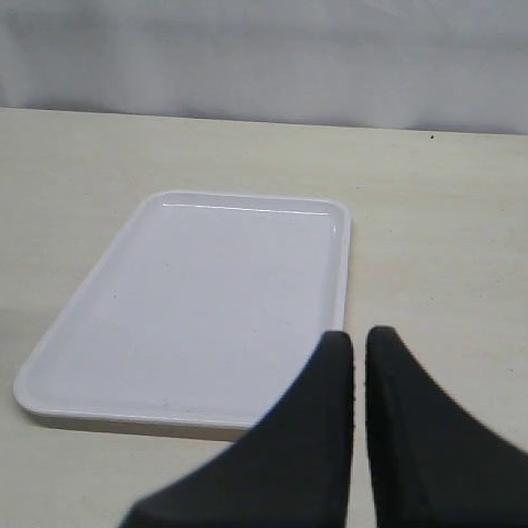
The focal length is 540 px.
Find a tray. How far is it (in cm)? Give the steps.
Location: (208, 303)
Edge pixels: (70, 301), (342, 318)
Span in the image = sqrt((342 - 70)**2 + (318 - 301)**2) = 273 px
Physical span ~ 19.2 cm
Distance from the camera = focal length * physical span / span in the image = 540 * 19.2 / 273 = 38.0 cm
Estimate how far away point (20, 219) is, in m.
0.482
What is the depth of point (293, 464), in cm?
6.4
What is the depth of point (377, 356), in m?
0.100
